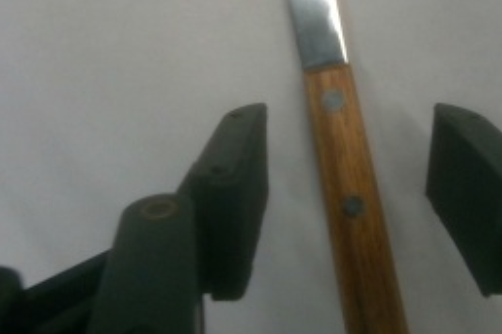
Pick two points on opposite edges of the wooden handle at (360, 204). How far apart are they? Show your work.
Real size ≈ 1.4 cm
Edges: (327, 212), (379, 201)
Size in pixels = √((379 − 327)² + (212 − 201)²) = 53 px
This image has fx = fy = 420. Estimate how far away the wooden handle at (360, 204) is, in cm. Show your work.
Depth = focal length × real size ÷ size in pixels = 420 × 1.4 ÷ 53 = 11.1 cm
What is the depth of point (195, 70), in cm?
12.5
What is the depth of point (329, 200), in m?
0.111
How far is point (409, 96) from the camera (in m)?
0.121
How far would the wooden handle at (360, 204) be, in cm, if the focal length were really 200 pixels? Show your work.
Depth = focal length × real size ÷ size in pixels = 200 × 1.4 ÷ 53 = 5.3 cm
